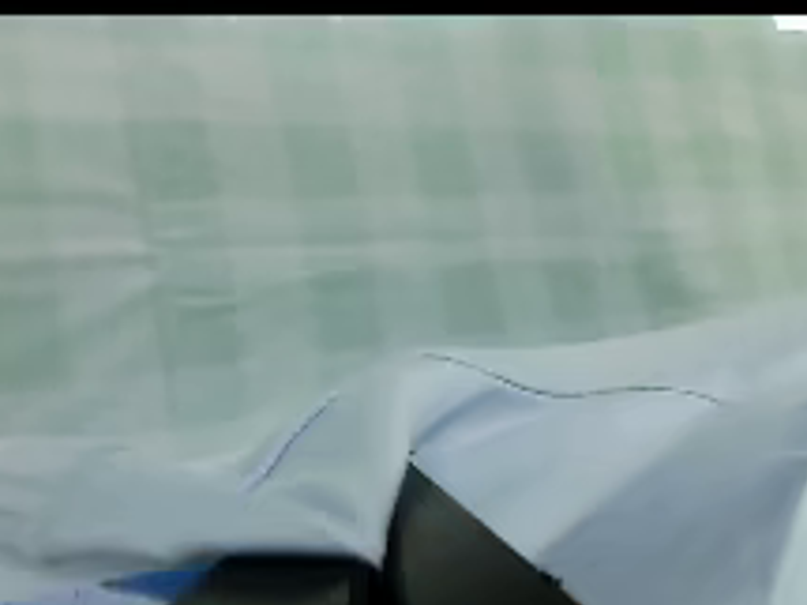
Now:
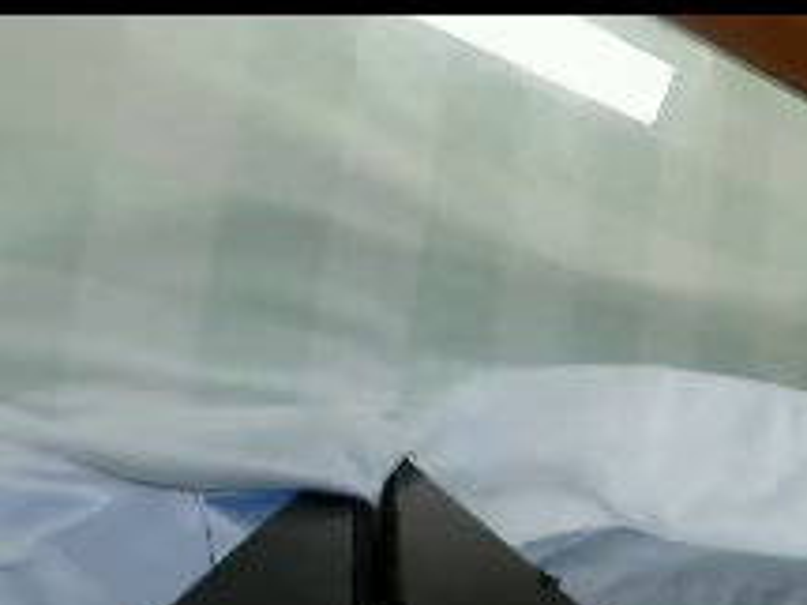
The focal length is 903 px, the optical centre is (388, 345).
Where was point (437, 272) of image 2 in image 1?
[146, 134]
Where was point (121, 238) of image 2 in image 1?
out of view
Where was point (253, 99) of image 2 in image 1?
out of view
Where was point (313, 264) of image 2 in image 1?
[30, 152]
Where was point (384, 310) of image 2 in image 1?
[107, 173]
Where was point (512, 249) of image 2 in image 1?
[210, 101]
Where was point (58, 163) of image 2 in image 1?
out of view
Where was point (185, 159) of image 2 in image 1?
out of view
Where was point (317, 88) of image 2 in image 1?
out of view
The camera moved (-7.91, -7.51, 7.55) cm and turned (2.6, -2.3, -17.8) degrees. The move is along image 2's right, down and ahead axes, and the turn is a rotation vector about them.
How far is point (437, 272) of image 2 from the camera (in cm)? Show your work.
In image 1: (146, 134)
Lens distortion: small
Without the rotation = (146, 134) rotated by (-2.6, 2.3, 17.8) degrees = (254, 121)
Shift in x = 254 - 437 = -183 px
Pixels from centre = 254 - 388 = -134 px
Depth = (focal length × move right - pixels from centre × move ahead) / shift = (903 × (-7.91) - (-134) × 7.55) / (-183) = (-7142.73 - (-1011.7)) / (-183) = -6131.03 / (-183) = 33.5 cm
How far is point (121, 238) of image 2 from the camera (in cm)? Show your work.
In image 1: out of view, so can't triangulate
Depth by eye ≈ 27.4 cm
